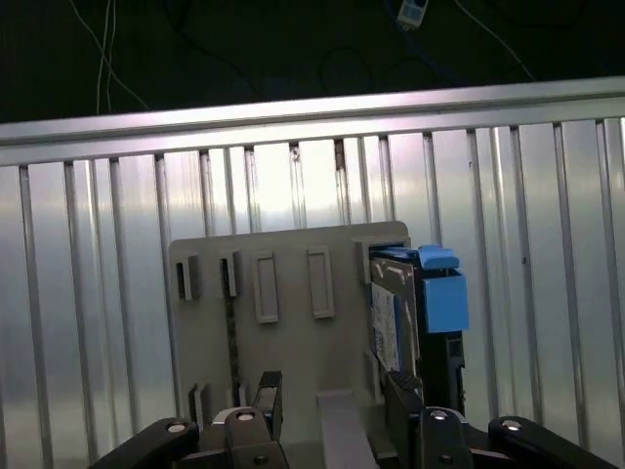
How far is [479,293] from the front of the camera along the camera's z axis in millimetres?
343

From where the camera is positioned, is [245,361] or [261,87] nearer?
[245,361]

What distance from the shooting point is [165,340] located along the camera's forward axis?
338mm

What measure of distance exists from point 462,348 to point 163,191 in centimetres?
27.4

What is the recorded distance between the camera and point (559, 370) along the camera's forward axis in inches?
13.47

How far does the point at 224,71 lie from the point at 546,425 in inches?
44.46

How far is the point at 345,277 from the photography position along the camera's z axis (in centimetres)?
33.1

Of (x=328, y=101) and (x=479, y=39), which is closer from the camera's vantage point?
(x=328, y=101)

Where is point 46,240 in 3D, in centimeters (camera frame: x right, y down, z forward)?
(-23.1, 0.2, 33.6)

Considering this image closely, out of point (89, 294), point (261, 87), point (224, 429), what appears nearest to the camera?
point (224, 429)

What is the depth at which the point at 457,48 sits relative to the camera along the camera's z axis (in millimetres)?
1144

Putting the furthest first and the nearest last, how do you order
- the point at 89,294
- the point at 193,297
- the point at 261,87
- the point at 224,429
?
the point at 261,87 > the point at 89,294 > the point at 193,297 > the point at 224,429

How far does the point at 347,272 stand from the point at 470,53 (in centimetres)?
109.5

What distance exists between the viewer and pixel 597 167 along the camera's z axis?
34.5 centimetres

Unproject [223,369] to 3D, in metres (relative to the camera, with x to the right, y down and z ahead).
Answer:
(-0.074, 0.112, 0.330)

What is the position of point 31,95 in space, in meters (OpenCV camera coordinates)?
(-0.824, -0.425, 1.134)

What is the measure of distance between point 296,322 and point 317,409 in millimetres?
77

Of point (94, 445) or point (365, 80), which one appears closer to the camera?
point (94, 445)

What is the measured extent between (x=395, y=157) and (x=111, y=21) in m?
1.187

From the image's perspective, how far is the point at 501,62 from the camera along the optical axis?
45.14 inches

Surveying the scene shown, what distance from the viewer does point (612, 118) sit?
0.345 meters

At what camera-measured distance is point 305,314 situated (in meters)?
0.331

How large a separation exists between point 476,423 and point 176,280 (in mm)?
288
